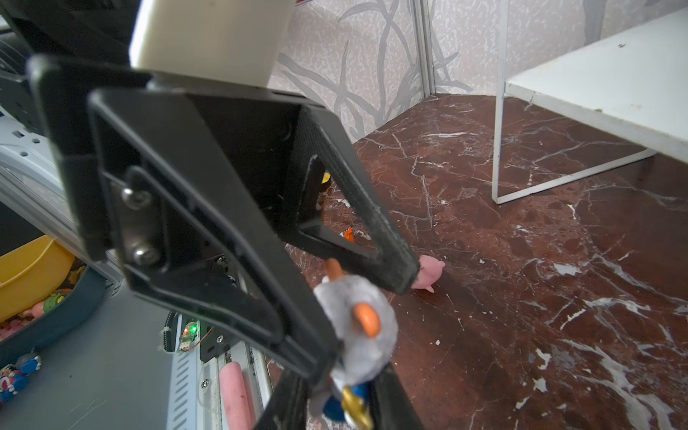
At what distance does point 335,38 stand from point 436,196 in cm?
49.6

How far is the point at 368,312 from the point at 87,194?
0.094 m

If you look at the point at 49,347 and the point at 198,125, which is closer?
the point at 198,125

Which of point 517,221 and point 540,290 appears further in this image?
point 517,221

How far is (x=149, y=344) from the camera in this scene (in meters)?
0.403

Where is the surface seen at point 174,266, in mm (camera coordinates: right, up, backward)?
(-55, -16, -84)

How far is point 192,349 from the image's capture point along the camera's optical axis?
0.362 meters

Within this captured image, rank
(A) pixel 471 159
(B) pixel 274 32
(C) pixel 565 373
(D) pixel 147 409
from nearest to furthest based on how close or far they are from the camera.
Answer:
(B) pixel 274 32, (C) pixel 565 373, (D) pixel 147 409, (A) pixel 471 159

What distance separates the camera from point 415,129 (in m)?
0.630

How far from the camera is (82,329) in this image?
50.5cm

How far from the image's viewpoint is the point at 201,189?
0.185ft

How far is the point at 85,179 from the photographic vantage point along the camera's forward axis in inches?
2.95

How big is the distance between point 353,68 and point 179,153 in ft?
2.445

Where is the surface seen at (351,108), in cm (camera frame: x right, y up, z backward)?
(5.0, 30.7, -73.2)

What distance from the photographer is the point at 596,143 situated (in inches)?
14.78

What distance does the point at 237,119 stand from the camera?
0.087 m

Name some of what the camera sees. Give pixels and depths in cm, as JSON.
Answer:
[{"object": "figurine", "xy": [354, 327], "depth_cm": 6.9}]

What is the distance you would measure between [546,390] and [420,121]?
1.941 ft
